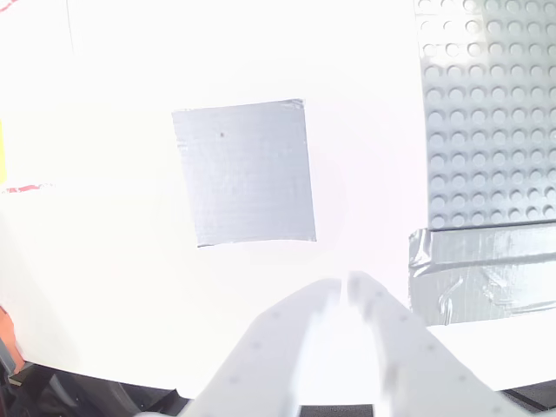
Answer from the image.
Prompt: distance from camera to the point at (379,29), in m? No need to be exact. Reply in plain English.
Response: It's roughly 0.15 meters from the lens.

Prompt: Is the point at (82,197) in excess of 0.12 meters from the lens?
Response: Yes.

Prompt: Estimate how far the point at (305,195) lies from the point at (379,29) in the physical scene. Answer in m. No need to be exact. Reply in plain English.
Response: Close to 0.07 meters.

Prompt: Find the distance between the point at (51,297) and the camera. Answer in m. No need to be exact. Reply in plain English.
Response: About 0.22 meters from the camera.

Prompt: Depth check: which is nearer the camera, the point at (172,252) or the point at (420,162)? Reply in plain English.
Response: The point at (420,162) sits closer.

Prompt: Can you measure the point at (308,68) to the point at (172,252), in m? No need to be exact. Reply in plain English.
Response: Just about 0.10 meters.

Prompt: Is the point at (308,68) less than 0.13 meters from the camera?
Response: No.

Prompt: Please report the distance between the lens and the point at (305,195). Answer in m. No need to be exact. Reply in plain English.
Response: 0.18 meters.

